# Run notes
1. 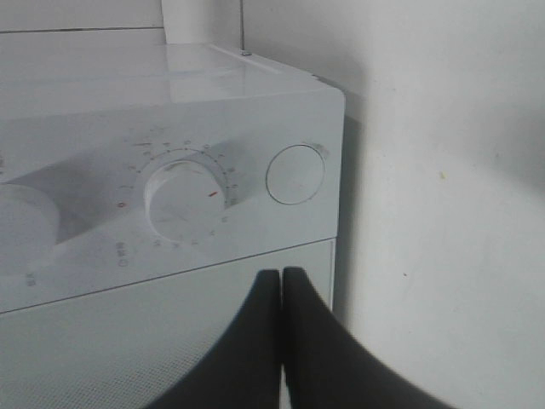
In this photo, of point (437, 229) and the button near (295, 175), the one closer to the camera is point (437, 229).
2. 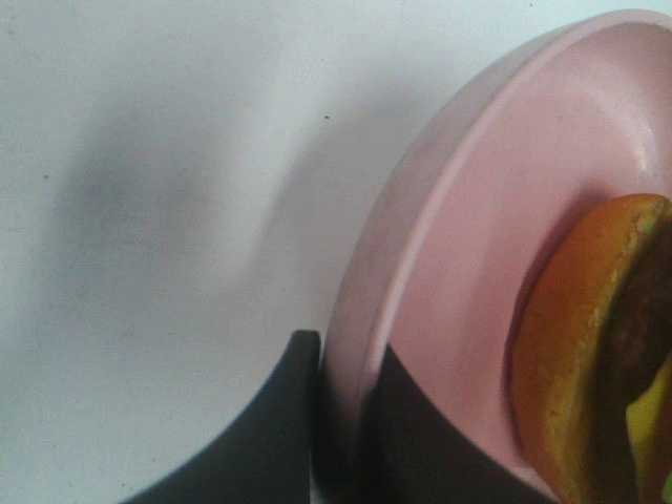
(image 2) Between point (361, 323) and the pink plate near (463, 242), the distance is 5.8 centimetres.
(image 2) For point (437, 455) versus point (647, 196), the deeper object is point (647, 196).
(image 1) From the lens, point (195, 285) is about 24.0 centimetres away.
